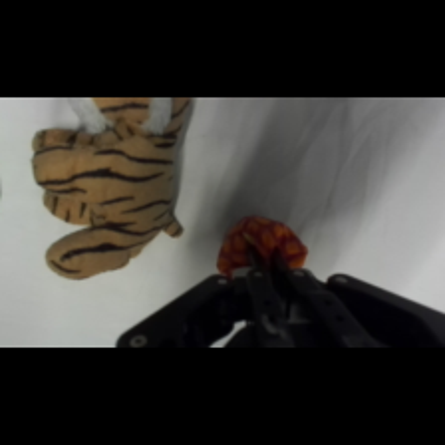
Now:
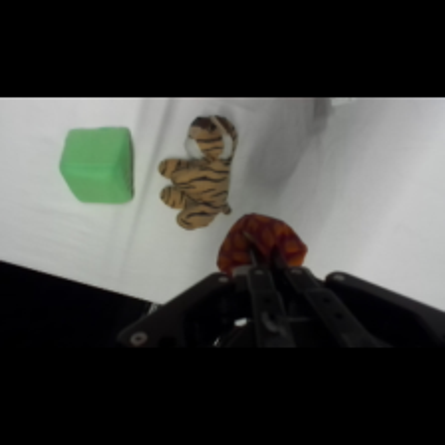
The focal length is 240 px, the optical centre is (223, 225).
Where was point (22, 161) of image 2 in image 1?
out of view
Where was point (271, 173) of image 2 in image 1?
[254, 170]
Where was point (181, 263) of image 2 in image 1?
[98, 310]
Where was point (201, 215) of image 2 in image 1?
[102, 251]
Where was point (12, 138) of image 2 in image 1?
out of view
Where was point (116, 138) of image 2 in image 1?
out of view
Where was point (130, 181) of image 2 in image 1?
out of view
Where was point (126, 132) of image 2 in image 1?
out of view
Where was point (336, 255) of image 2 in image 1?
hidden
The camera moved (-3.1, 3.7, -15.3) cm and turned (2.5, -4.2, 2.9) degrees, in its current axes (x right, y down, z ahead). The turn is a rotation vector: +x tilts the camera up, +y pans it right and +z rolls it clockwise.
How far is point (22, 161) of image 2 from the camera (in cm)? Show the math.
Match in image 1: out of view, so can't triangulate
Estimated depth ≈ 34.0 cm
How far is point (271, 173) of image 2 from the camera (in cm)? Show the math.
Match in image 1: (254, 170)
Lens distortion: small
With the camera's turn undone = (254, 170) rotated by (-2.5, 4.2, -2.9) degrees = (269, 178)
Shift in y = 178 - 173 = 5 px, too small to triangulate
Estimated depth ≈ 34.0 cm
